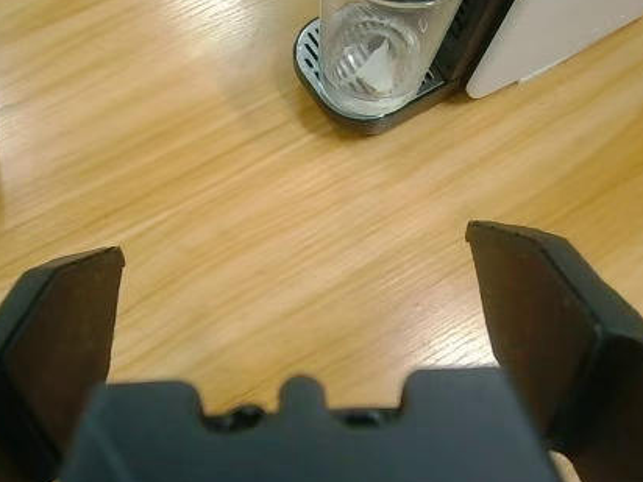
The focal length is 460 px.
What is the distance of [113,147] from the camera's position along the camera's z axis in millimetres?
296

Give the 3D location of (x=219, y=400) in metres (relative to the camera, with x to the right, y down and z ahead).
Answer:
(-0.057, 0.089, 0.248)

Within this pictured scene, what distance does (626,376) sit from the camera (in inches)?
3.04

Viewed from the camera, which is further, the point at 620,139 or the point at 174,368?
the point at 620,139

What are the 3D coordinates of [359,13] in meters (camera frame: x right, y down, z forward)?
(0.017, -0.106, 0.228)

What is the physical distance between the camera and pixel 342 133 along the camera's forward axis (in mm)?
317

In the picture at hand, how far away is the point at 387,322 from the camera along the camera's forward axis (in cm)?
27.4

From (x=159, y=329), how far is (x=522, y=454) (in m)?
0.24

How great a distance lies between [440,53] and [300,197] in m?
0.12

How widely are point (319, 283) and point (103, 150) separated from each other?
0.533 ft

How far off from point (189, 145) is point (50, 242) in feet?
0.34

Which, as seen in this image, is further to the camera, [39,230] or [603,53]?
[603,53]

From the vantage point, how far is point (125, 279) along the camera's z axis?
267 millimetres

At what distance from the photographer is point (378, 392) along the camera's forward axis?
0.26 m

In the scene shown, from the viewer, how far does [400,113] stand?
0.30 m

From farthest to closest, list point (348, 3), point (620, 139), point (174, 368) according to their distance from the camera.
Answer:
point (620, 139) → point (174, 368) → point (348, 3)

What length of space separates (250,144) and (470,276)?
0.16 m

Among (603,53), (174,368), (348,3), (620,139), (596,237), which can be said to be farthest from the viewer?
(603,53)

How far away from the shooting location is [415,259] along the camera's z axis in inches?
11.41

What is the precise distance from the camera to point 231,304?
268 mm

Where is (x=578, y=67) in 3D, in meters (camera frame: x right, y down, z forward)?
(0.182, -0.122, 0.354)

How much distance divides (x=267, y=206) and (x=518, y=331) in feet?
0.69

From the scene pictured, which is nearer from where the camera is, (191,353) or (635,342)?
(635,342)
